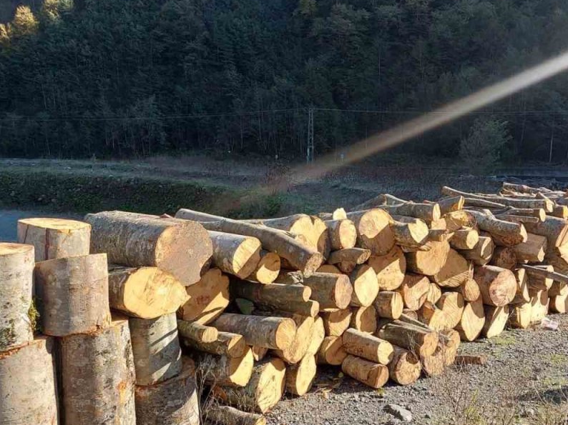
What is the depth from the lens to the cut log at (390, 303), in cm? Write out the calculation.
Edges: (373, 304), (403, 304)
Physical size across the view: about 30.2 cm
Size in pixels = 403 - 373 = 30 px
Focal length: about 560 px
Depth = focal length * physical size / size in pixels = 560 * 30.2 / 30 = 563.7 cm
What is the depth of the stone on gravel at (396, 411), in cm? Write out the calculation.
Edges: (385, 404), (413, 420)
Physical size across the view: about 26.4 cm
Size in pixels = sqrt((413 - 385)^2 + (420 - 404)^2) = 32 px
Depth = focal length * physical size / size in pixels = 560 * 26.4 / 32 = 462.0 cm
